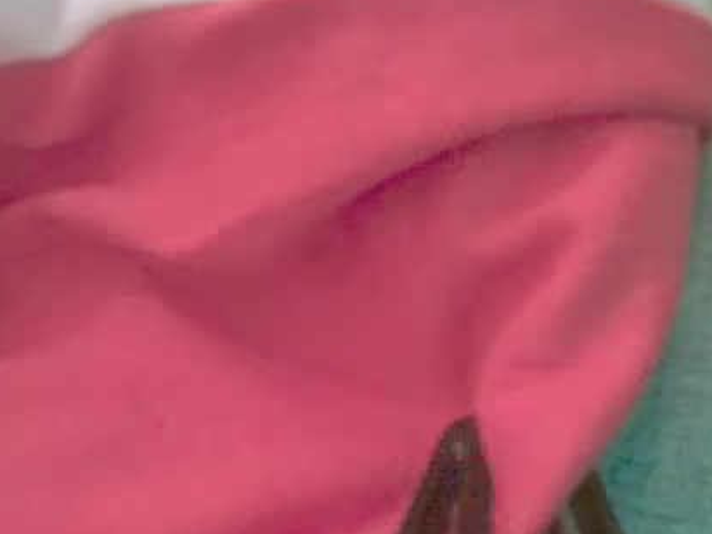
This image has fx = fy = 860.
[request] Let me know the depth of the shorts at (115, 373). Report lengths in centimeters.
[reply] Roughly 12.8 centimeters from the viewpoint.
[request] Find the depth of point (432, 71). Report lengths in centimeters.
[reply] 10.3 centimeters from the camera.
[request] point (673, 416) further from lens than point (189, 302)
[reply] nope
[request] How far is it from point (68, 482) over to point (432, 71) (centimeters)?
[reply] Best guess: 7.6 centimeters.
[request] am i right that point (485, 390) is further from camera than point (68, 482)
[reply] nope
